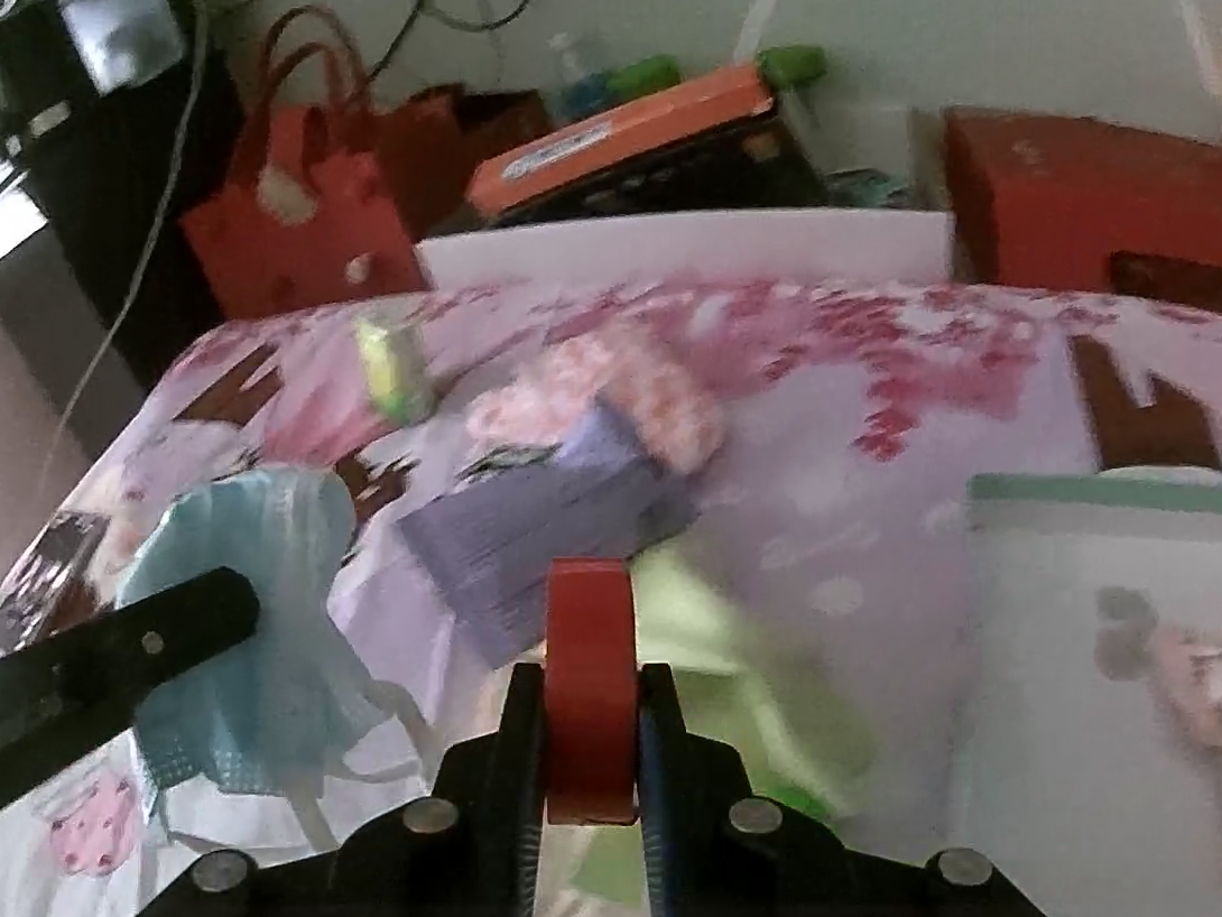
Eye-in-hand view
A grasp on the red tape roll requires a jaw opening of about 1.5 cm.
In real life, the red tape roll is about 4.8 cm long.
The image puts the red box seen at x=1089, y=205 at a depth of 36.1 cm.
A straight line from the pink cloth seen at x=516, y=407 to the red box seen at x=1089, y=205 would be 43.0 cm long.
